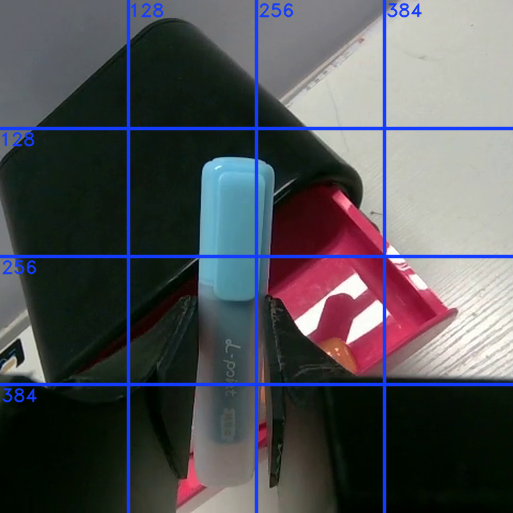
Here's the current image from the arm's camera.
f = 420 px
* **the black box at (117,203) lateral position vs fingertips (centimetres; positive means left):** +6.7
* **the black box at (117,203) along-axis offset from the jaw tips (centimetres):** 8.7
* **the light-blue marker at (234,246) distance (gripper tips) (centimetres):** 3.1
